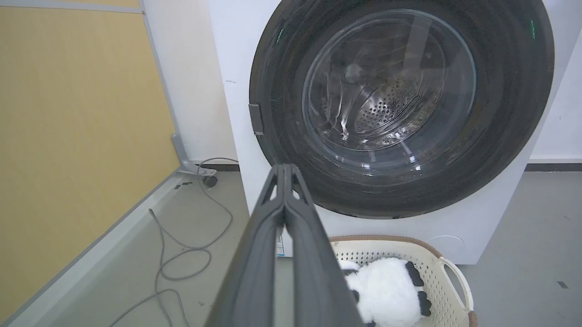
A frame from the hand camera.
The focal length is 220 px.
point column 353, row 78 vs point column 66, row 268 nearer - Point column 353, row 78.
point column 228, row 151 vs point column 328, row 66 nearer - Point column 328, row 66.
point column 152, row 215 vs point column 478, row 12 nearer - Point column 478, row 12.
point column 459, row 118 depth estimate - 0.416 m.
